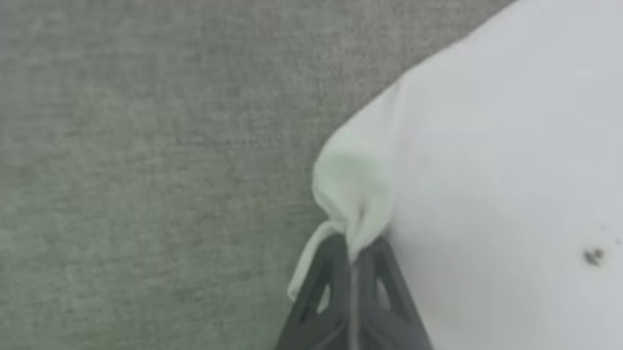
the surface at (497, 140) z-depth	9.6cm.
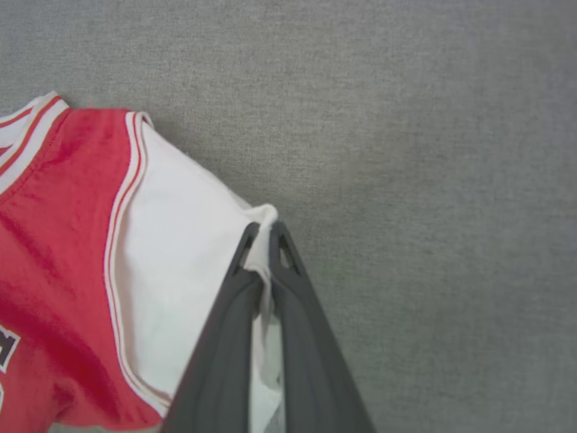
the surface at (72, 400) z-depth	14.3cm.
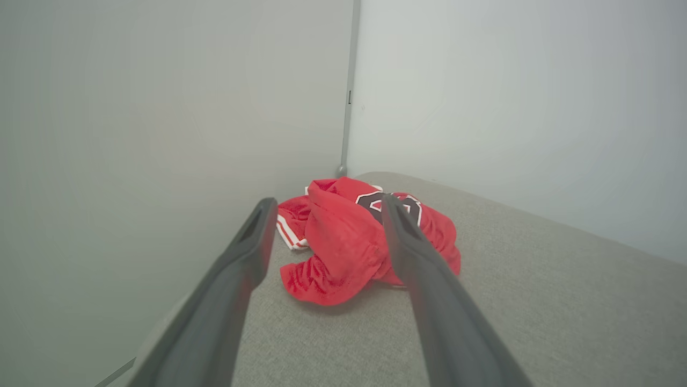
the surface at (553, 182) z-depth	55.8cm.
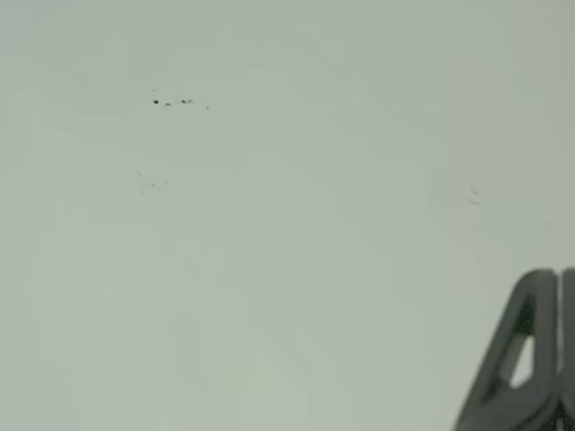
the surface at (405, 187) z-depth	66.3cm.
